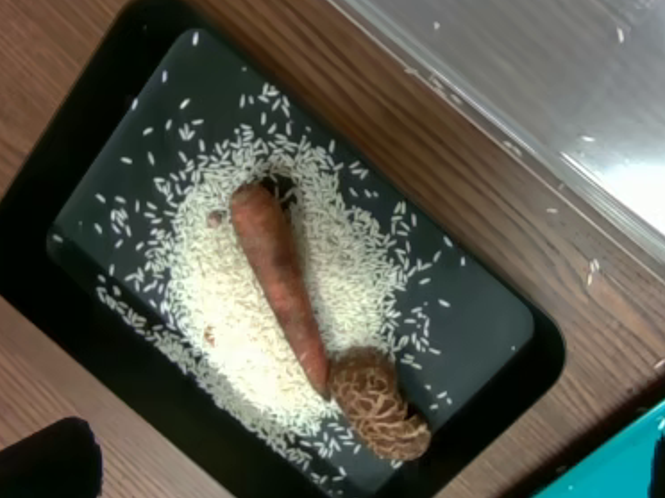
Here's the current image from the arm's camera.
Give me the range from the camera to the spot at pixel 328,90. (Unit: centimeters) 30.3 cm.
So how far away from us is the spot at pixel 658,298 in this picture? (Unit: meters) Depth: 0.286 m.
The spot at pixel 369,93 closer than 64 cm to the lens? yes
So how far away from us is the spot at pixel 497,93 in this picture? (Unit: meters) Depth: 0.281 m.
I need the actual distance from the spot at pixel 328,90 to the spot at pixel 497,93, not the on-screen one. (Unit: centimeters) About 8.7 cm apart.
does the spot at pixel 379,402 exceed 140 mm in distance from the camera yes
